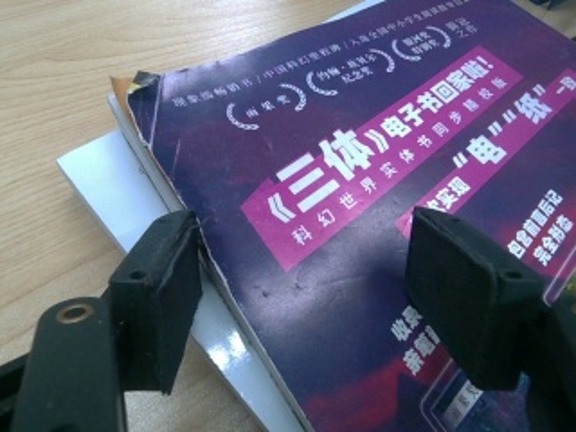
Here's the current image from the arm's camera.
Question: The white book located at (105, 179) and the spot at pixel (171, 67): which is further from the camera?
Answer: The spot at pixel (171, 67)

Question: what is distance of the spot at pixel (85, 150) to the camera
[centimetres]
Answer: 12.6 centimetres

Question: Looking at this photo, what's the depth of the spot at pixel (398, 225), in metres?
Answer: 0.106 metres

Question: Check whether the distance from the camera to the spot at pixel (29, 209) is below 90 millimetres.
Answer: No

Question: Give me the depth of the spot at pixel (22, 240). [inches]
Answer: 4.9 inches

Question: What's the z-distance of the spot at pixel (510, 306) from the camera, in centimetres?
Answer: 6.1 centimetres

